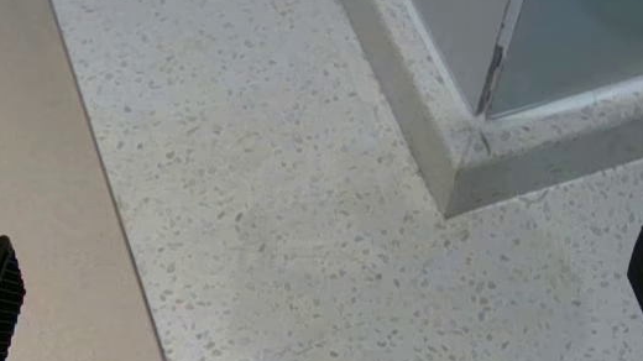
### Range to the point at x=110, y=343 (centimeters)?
The depth is 32.8 cm.

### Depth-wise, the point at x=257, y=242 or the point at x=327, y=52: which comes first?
The point at x=257, y=242 is nearer.

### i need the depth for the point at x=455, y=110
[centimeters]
The point at x=455, y=110 sits about 34.5 cm away.

